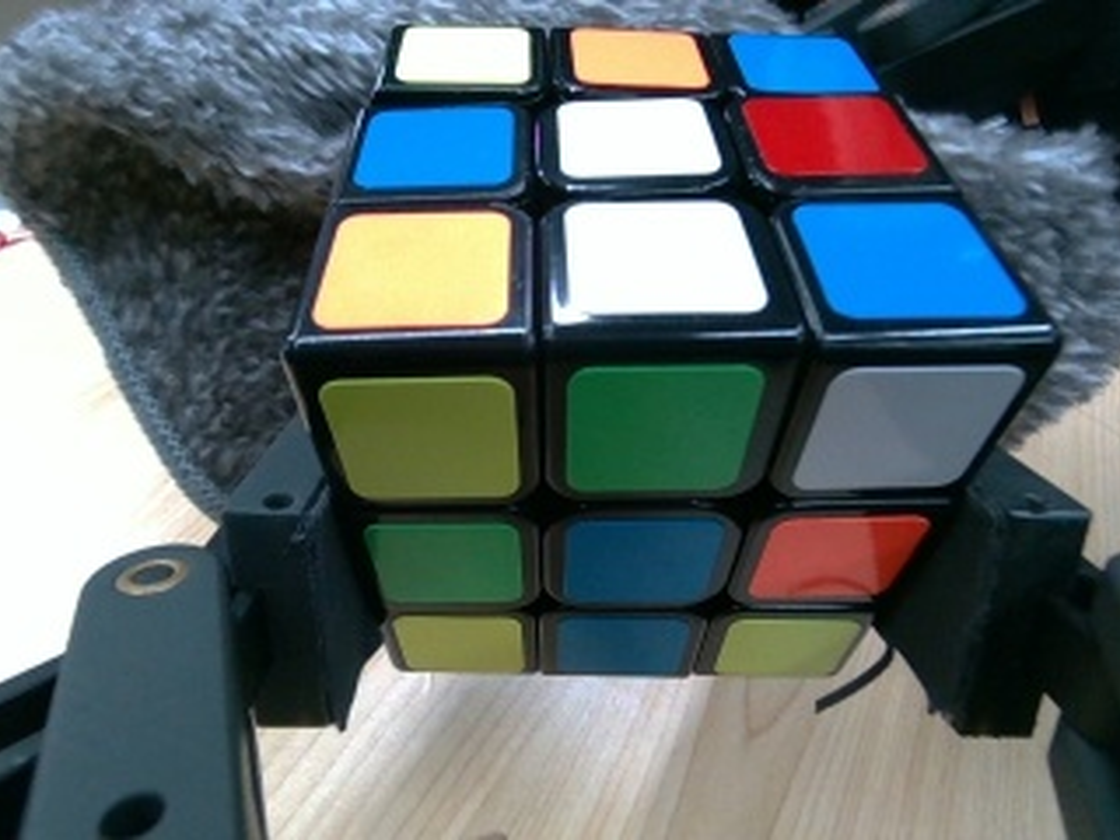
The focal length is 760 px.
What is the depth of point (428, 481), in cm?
7.6
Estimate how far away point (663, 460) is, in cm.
7.4
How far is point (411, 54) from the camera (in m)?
0.093
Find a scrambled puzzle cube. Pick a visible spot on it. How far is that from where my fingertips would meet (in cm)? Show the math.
Where the fingertips would meet: at (599, 470), depth ~ 11.4 cm
Scrambled puzzle cube: at (673, 348), depth ~ 6.5 cm
Ahead = object depth - fingertip depth = 6.5 - 11.4 = -4.9 cm
Right of the fingertips ~ 0.2 cm
Down from the fingertips ~ -1.4 cm
Total distance = sqrt(ahead**2 + right**2 + down**2) = sqrt((-4.9)**2 + 0.2**2 + (-1.4)**2) = 5.1 cm
